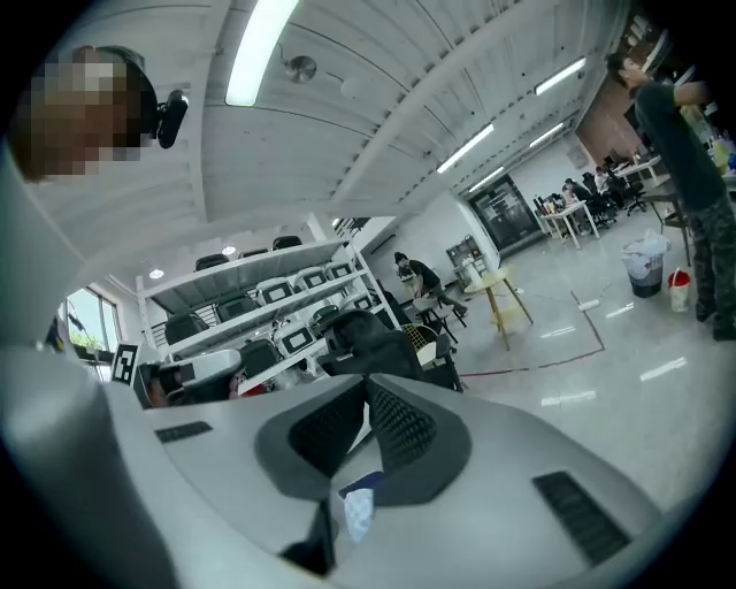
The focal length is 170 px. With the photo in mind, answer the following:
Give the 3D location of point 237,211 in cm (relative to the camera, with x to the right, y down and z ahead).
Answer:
(-168.6, -102.6, 181.0)

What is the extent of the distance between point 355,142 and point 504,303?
3.32 metres

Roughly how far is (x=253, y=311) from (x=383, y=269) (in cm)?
457.7

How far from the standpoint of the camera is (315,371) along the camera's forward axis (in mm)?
1961

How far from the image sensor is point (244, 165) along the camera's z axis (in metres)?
1.36

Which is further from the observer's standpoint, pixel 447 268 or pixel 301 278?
pixel 447 268

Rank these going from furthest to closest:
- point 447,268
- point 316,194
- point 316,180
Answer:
1. point 447,268
2. point 316,194
3. point 316,180

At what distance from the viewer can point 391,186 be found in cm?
329.9

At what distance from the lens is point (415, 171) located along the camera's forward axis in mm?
3110

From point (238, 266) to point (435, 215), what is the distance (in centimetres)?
461.6

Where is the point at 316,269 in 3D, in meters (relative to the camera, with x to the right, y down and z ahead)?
(-0.531, -0.216, 1.732)

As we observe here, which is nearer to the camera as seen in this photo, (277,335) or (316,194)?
(277,335)

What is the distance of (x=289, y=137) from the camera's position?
136.2 cm

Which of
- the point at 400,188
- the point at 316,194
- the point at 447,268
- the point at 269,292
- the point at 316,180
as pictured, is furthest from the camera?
the point at 447,268

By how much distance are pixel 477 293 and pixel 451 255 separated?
124.2cm

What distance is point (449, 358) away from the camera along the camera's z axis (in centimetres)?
93.4

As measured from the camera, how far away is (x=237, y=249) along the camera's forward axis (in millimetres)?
5577

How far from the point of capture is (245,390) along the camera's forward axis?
0.97 m

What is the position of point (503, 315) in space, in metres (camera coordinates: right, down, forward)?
(1.413, 0.263, 1.553)

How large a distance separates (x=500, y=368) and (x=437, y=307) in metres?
1.56

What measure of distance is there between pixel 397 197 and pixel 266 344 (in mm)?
4027

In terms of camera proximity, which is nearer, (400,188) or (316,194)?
(316,194)

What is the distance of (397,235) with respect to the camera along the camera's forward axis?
16.667 feet
